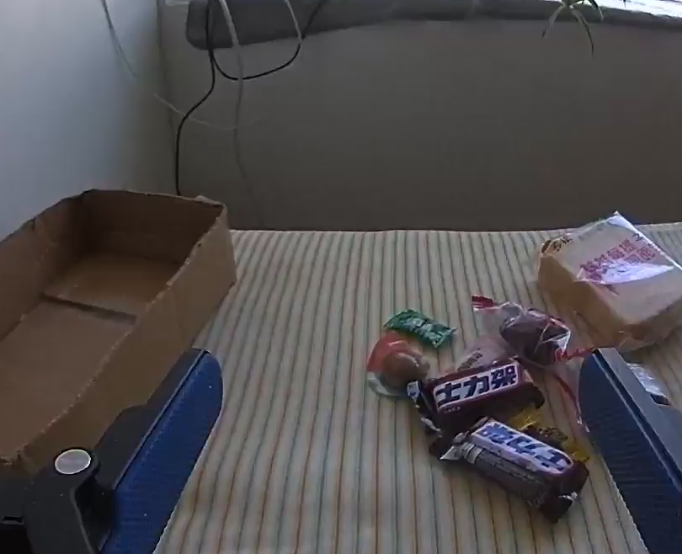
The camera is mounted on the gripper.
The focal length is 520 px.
Is the gap between the camera and the spot at (498, 542) smaller than 4 inches? Write 1 for yes and 0 for no.
Answer: 0
Depth to the spot at (622, 8), please. I need it in inches. A rough figure will do. Spell it out.
Answer: Twenty-four inches.
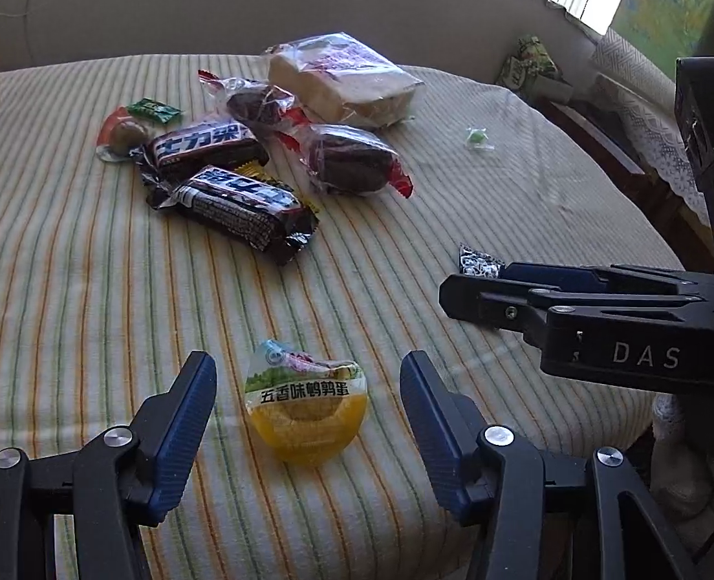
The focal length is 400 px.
Is the gap between the camera and the spot at (399, 429) smaller than 9.7 inches? Write 1 for yes and 0 for no.
Answer: 1
Depth to the spot at (235, 273), please. I need it in inches. A rough figure will do. Spell it out.
Answer: Seven inches.
